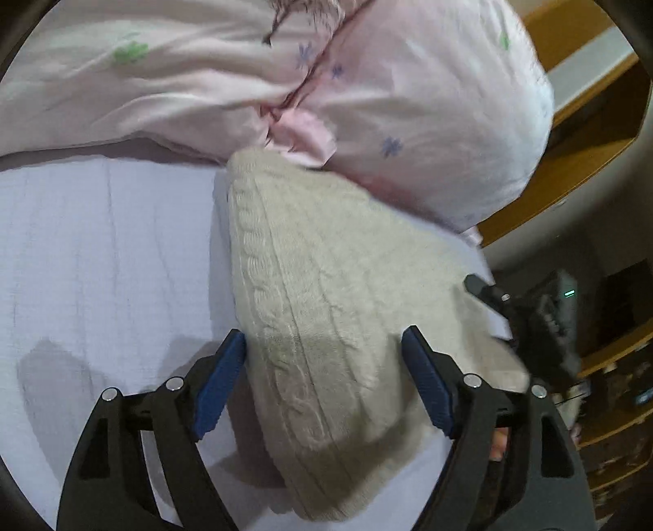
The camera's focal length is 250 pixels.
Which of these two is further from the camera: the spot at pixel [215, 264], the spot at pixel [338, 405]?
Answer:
spot at pixel [215, 264]
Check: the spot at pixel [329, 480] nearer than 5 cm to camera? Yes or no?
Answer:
no
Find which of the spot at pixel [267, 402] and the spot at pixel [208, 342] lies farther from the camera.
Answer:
spot at pixel [208, 342]
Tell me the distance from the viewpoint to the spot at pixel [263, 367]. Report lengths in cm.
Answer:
9.8
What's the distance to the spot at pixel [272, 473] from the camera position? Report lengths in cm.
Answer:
9.5
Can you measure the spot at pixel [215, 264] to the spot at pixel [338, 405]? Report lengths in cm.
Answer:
10.4
